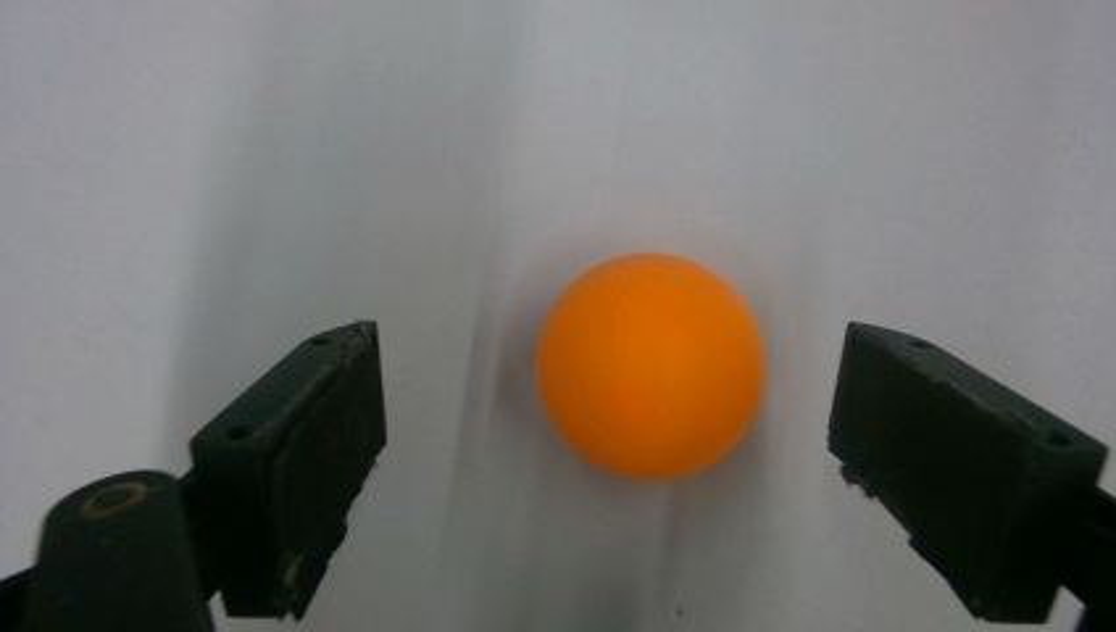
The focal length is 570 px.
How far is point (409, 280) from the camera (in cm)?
13.6
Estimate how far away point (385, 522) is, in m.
0.13
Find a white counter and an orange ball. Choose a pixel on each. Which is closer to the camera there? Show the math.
White counter: pixel (198, 172), depth ≈ 14.3 cm
Orange ball: pixel (651, 364), depth ≈ 9.0 cm
Depths: 9.0 < 14.3
Closer: orange ball
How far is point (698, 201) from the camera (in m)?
0.13
